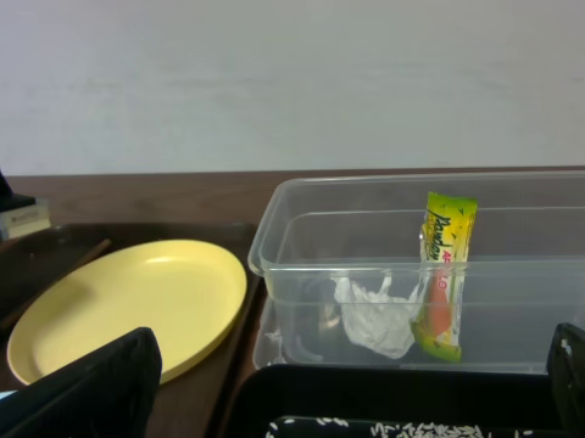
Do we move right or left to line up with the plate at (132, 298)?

Confirmed: left.

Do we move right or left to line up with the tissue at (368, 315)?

Confirmed: right.

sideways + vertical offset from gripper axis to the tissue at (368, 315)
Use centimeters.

To line the gripper up with the tissue at (368, 315) in its own frame, it should move 1.4 centimeters to the right and 9.7 centimeters down.

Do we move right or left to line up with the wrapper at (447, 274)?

Confirmed: right.

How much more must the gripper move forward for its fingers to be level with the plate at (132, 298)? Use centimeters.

22.9 centimeters along the approach axis.

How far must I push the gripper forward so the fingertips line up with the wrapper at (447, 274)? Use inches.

Estimated 5.1 inches.

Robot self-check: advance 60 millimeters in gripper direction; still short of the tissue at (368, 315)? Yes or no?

Yes

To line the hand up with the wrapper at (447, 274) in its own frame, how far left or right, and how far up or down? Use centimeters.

Move 6.0 centimeters to the right and 5.9 centimeters down.

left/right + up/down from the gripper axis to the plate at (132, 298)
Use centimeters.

The alignment correction needed for the plate at (132, 298) in the end effector's frame is 20.2 centimeters to the left and 15.1 centimeters down.

